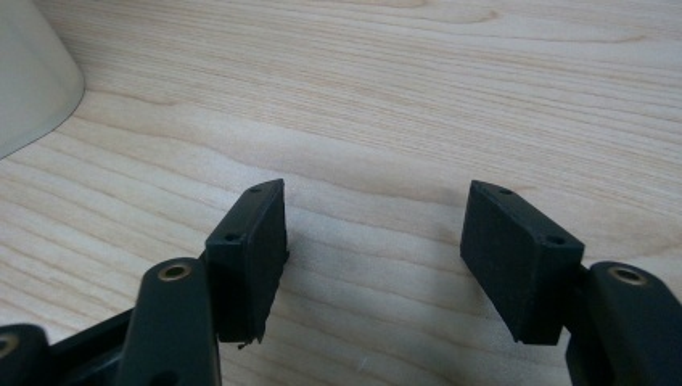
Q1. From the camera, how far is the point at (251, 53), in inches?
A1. 6

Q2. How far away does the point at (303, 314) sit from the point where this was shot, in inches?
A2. 4

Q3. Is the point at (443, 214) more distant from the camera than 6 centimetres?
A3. yep

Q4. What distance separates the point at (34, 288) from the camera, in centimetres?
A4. 11

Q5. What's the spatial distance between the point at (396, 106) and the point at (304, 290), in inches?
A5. 3

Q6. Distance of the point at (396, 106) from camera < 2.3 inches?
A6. nope

